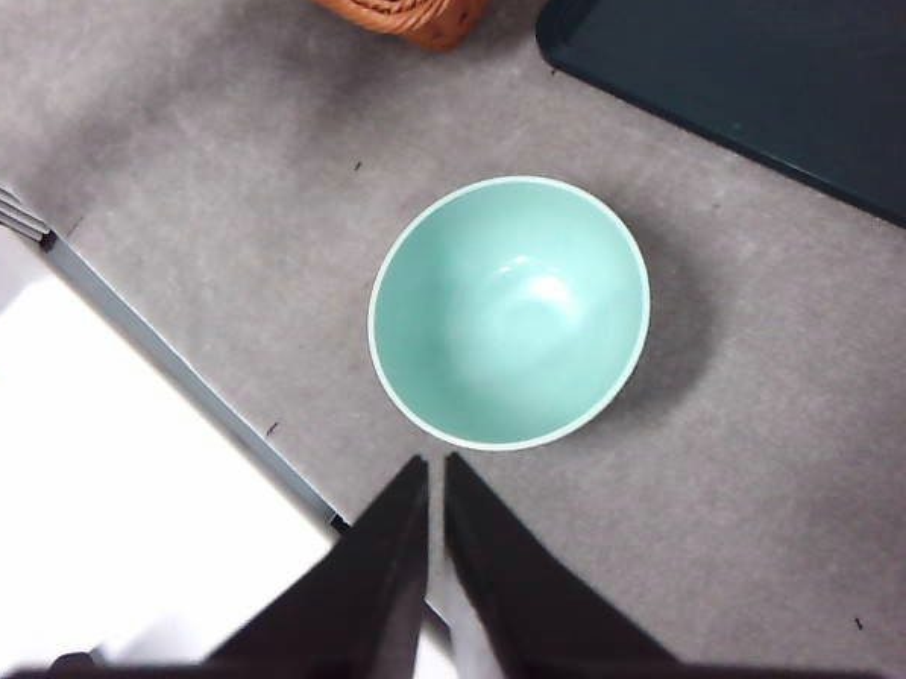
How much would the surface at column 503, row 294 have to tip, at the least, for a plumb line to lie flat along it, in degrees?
72°
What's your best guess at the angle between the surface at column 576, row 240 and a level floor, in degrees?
62°
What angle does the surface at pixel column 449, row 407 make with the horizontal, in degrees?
57°
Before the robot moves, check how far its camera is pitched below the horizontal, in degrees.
66°
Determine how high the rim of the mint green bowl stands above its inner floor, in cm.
4.7 centimeters
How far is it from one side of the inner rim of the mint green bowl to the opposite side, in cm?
11.5 centimeters
